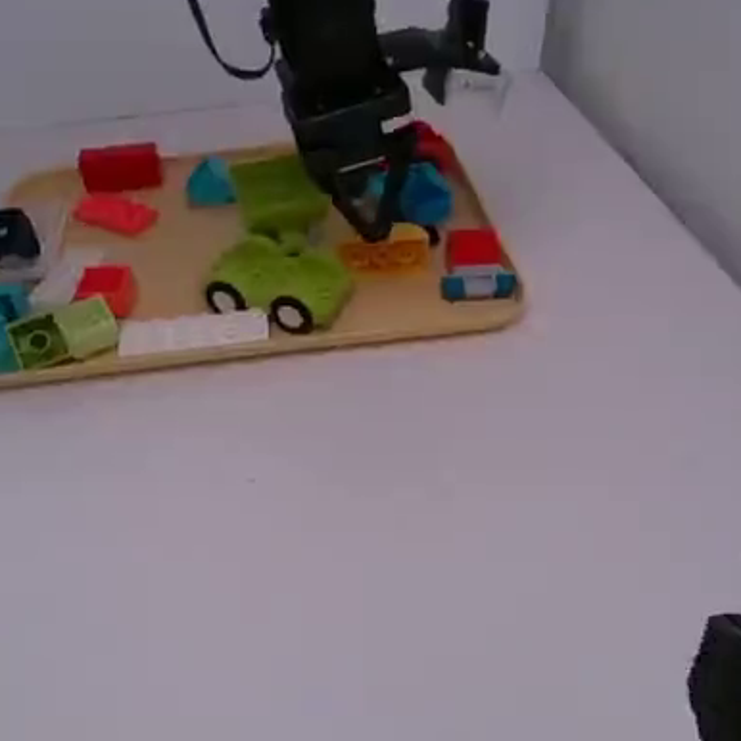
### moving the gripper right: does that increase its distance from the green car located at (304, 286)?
yes

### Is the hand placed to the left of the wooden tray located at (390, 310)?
yes

